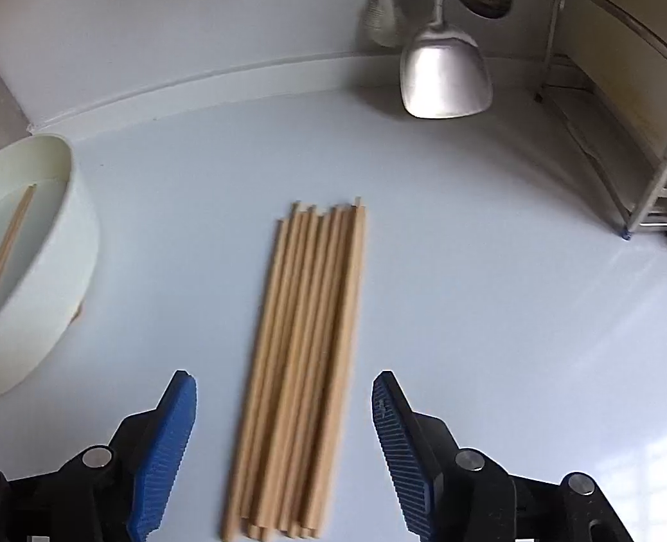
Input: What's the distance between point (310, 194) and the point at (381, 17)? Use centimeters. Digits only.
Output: 20.9
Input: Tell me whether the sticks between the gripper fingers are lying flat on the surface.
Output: Yes, they are.
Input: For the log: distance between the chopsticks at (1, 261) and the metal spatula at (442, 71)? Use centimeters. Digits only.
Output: 45.7
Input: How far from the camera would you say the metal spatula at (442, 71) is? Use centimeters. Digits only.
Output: 33.0
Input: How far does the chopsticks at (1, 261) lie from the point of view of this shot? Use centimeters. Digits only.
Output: 28.0
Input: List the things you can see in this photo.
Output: There is a bundle of wooden chopsticks, a metal spatula, a white round container with a stick in it, a metal rack and two gripper fingers on or above a white worktop.
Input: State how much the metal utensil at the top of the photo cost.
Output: I can't tell what it cost from the photo.
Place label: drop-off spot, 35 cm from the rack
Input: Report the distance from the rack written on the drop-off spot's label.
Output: The label gives 35 cm from the rack.
